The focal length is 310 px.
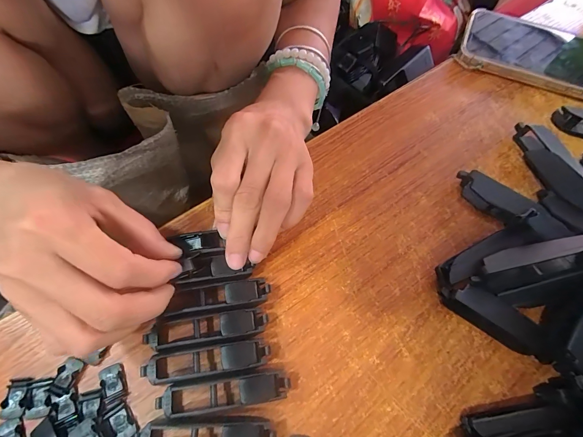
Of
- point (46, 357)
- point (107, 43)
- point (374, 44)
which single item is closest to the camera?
point (46, 357)

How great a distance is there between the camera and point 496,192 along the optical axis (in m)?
0.229

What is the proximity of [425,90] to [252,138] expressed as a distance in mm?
195

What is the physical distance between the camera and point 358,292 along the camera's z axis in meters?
0.214

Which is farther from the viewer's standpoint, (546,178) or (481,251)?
(546,178)

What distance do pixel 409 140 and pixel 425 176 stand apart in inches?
1.57

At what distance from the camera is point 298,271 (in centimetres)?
21.8

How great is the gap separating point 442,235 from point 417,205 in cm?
2.9

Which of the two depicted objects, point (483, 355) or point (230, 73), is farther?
point (230, 73)

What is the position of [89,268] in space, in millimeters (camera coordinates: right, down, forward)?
(-93, 23, 143)

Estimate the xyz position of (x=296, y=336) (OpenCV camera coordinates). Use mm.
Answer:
(4, 77, 201)

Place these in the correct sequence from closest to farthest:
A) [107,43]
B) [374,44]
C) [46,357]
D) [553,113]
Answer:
[46,357]
[553,113]
[107,43]
[374,44]

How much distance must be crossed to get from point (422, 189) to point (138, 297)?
0.213 m

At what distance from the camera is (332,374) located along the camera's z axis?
193 mm

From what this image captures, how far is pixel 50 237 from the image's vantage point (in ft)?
0.442

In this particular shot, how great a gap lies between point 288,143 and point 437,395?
7.21 inches

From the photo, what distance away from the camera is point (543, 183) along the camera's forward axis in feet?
0.801

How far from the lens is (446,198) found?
245 millimetres

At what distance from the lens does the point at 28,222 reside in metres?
0.132

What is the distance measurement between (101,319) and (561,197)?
30.5cm

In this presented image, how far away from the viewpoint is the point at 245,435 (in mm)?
175

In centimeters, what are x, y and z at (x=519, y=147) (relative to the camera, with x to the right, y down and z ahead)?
(19.5, -6.1, 26.4)
